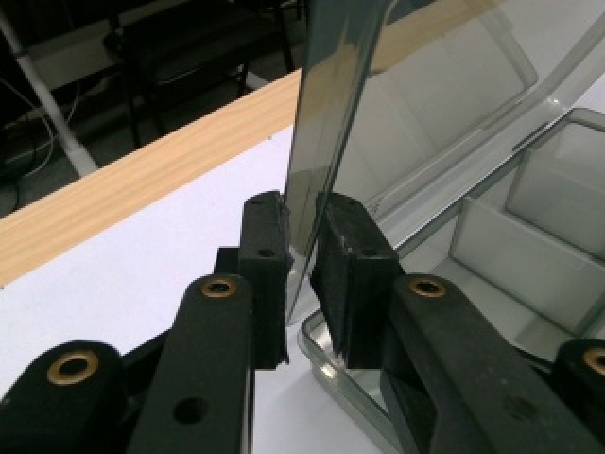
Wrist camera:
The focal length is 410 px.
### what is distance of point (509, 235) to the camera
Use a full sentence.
The depth of point (509, 235) is 0.18 metres.

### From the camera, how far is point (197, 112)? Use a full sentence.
In camera coordinates, point (197, 112) has a depth of 1.59 metres.

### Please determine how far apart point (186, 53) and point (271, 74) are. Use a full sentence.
The actual distance between point (186, 53) and point (271, 74) is close to 0.76 metres.

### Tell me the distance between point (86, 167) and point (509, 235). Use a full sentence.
Measured in 3D, the distance from point (86, 167) to point (509, 235) is 1.44 metres.

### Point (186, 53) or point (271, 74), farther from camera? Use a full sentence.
Comparing how far point (186, 53) and point (271, 74) are from the camera, the farther is point (271, 74).

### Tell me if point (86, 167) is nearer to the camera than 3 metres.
yep

